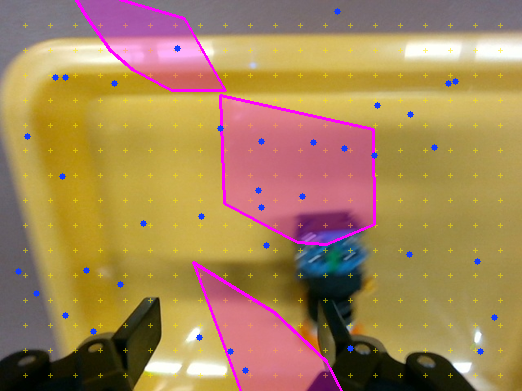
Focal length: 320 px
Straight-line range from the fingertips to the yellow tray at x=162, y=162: 3.6 inches.
